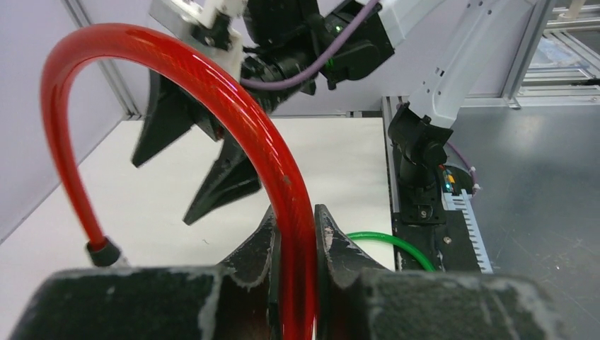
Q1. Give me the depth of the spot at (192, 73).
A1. Approx. 9.6 centimeters

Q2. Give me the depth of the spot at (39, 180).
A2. Approx. 65.5 centimeters

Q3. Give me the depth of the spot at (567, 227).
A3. Approx. 46.3 centimeters

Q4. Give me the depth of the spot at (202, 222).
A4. Approx. 54.6 centimeters

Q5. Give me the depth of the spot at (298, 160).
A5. Approx. 64.1 centimeters

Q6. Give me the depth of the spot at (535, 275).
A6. Approx. 41.4 centimeters

